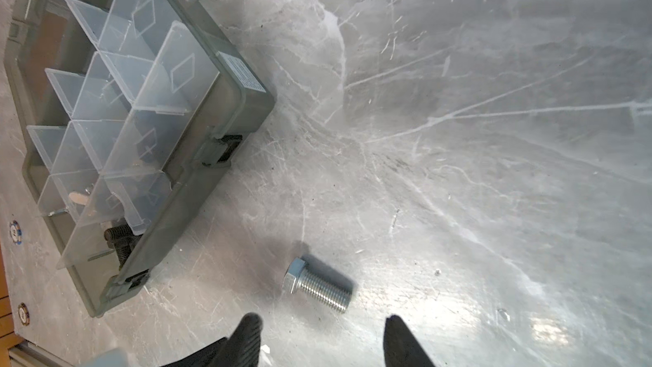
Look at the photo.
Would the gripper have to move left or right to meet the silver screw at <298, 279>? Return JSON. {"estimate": "left"}
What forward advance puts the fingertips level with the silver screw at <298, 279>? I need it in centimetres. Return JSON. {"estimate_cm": 8.9}
